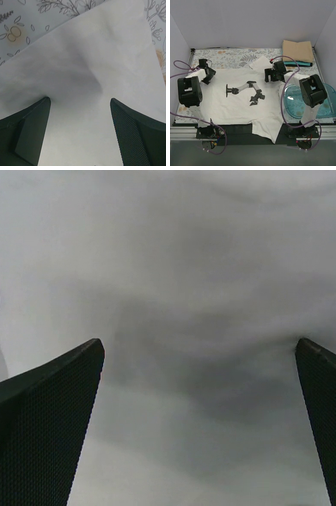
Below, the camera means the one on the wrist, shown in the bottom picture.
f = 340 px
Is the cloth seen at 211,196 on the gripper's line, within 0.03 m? No
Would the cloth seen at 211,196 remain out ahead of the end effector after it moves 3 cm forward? Yes
